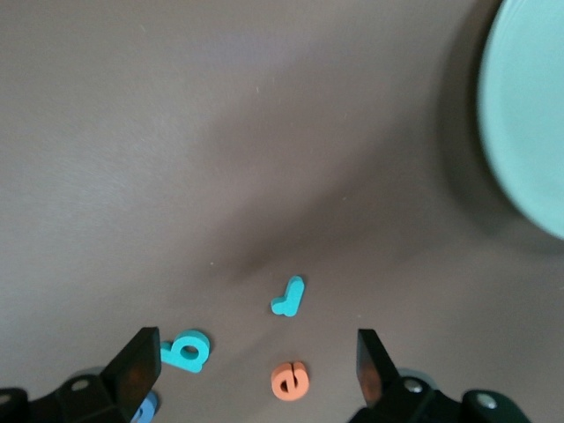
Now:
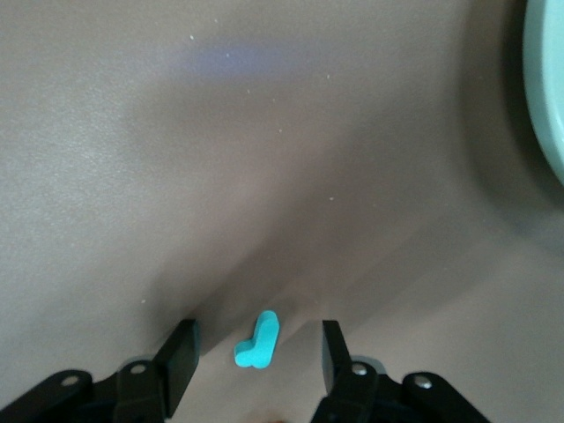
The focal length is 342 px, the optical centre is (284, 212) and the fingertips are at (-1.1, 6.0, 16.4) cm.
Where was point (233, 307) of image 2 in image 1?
[271, 271]
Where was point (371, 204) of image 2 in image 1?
[372, 204]
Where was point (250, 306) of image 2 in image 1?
[284, 271]
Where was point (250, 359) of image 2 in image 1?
[282, 309]
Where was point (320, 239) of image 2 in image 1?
[335, 226]
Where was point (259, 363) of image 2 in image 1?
[289, 312]
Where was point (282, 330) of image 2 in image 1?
[306, 290]
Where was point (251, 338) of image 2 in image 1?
[284, 295]
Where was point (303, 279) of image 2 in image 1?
[322, 255]
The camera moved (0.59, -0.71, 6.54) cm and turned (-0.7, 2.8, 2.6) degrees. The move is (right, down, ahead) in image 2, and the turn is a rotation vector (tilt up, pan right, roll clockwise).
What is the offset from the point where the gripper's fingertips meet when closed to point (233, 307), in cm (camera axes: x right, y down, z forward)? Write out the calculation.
Same point in image 1: (271, 271)
Lens distortion: small
Without the rotation = (271, 271) rotated by (0.7, -2.8, -2.6) degrees = (257, 268)
Disparity in y = 268 - 307 = -39 px
Pixels from centre = 268 - 212 = 56 px
Depth = (focal length * move down - pixels from centre * move ahead) / disparity = (342 * (-0.71) - 56 * 6.54) / (-39) = (-242.82 - 366.24) / (-39) = -609.06 / (-39) = 15.6 cm
Right of the camera = (x - centre x) * depth / focal length = (233 - 284) * 15.6 / 342 = -2.3 cm
Down from the camera = (y - centre y) * depth / focal length = (307 - 212) * 15.6 / 342 = 4.3 cm
From the fingertips = (right, down, depth) - fingertips = (-2.3, 4.3, 15.6) - (-1.1, 6.0, 16.4) = (-1.2, -1.7, -0.8) cm
Between the fingers? maybe
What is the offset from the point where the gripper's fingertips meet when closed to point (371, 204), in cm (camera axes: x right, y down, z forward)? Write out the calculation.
Same point in image 1: (372, 204)
Lens distortion: small
Without the rotation = (372, 204) rotated by (0.7, -2.8, -2.6) degrees = (354, 196)
Disparity in x = 354 - 371 = -17 px
Pixels from centre = 354 - 284 = 70 px
Depth = (focal length * move right - pixels from centre * move ahead) / disparity = (342 * 0.59 - 70 * 6.54) / (-17) = (201.78 - 457.8) / (-17) = -256.02 / (-17) = 15.1 cm
Right of the camera = (x - centre x) * depth / focal length = (371 - 284) * 15.1 / 342 = 3.8 cm
Down from the camera = (y - centre y) * depth / focal length = (204 - 212) * 15.1 / 342 = -0.4 cm
From the fingertips = (right, down, depth) - fingertips = (3.8, -0.4, 15.1) - (-1.1, 6.0, 16.4) = (4.9, -6.4, -1.3) cm
Between the fingers? no
